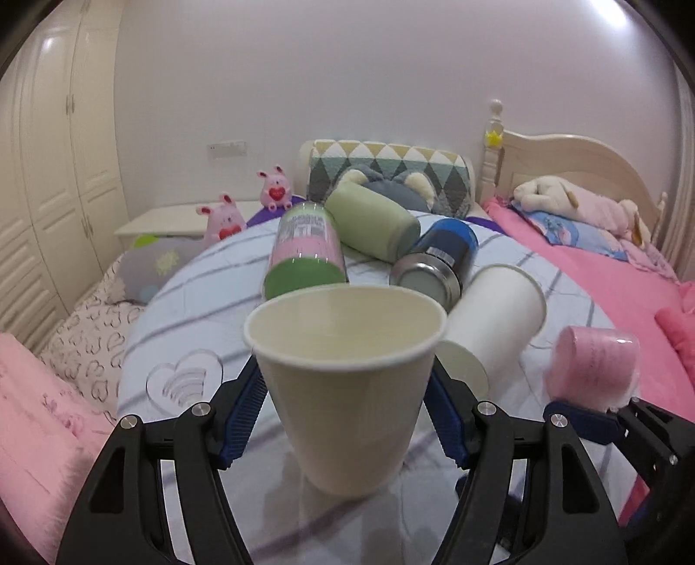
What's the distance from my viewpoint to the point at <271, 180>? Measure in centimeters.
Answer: ~82 cm
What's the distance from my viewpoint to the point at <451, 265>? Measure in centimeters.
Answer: ~19 cm
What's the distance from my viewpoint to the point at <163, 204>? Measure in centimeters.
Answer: ~133 cm
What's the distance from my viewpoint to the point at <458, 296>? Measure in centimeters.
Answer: ~19 cm
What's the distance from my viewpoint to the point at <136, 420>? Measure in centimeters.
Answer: ~6 cm
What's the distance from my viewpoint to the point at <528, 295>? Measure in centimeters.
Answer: ~15 cm
